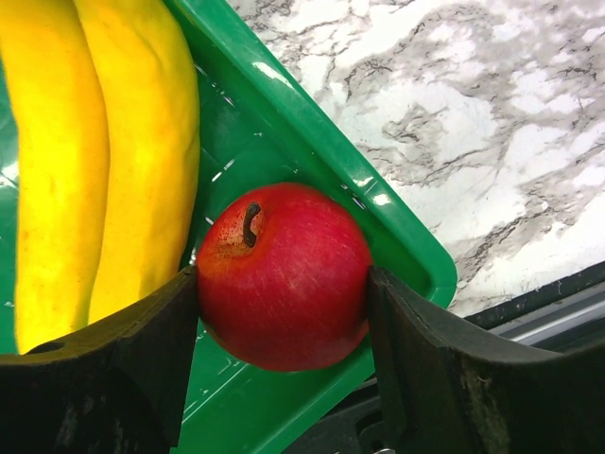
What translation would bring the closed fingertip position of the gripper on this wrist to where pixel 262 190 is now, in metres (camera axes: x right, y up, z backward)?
(-0.011, 0.035, 0.001)

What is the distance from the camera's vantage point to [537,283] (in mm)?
232

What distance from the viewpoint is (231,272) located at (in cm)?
12.6

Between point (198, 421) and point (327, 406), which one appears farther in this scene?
point (198, 421)

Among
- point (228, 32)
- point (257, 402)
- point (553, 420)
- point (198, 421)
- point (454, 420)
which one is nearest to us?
point (553, 420)

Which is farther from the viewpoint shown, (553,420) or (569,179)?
(569,179)

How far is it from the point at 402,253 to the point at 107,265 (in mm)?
125

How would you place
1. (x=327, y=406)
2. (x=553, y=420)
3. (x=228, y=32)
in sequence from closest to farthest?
(x=553, y=420) → (x=228, y=32) → (x=327, y=406)

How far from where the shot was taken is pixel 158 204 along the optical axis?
0.500 feet

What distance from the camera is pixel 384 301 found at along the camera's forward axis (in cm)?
11.6

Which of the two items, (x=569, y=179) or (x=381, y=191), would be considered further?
(x=569, y=179)

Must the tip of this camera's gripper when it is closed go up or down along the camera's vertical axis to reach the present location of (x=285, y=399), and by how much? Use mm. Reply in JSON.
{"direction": "down", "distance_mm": 60}

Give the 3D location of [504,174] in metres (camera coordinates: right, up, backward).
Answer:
(0.114, 0.032, -0.210)

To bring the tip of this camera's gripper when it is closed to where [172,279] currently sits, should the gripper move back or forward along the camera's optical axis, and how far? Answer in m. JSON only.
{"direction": "back", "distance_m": 0.022}

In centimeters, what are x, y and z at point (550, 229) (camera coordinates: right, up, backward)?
(14.9, 0.0, -22.3)

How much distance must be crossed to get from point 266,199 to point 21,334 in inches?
4.57

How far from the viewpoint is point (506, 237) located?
0.725ft

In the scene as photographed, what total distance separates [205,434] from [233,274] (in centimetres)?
12.3

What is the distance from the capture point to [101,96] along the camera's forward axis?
0.142m

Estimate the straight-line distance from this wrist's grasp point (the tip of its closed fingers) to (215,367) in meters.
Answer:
0.100

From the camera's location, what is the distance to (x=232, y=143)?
0.183 meters

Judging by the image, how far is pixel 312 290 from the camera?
0.123 metres

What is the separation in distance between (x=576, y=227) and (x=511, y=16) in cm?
12.9

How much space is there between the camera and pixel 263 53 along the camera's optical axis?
118 mm

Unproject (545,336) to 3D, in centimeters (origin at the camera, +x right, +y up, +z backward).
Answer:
(16.0, -7.1, -24.3)

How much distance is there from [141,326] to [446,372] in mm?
68

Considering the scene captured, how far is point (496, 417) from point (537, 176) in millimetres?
200
